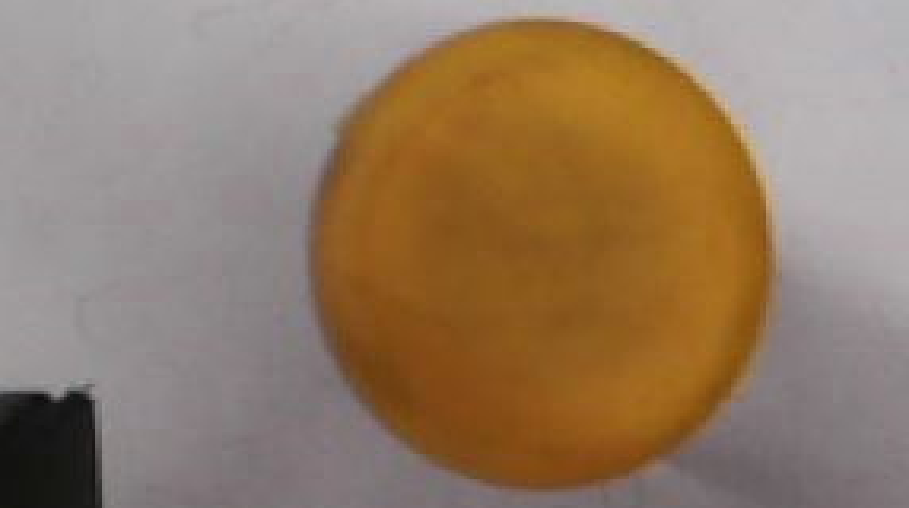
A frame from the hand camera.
Please tell me the depth of the yellow button @ column 541, row 223 as seen from the camera. Measure in centimeters. No need to be exact.
13

5 cm wide hole, the yellow button @ column 541, row 223 pass or not
yes

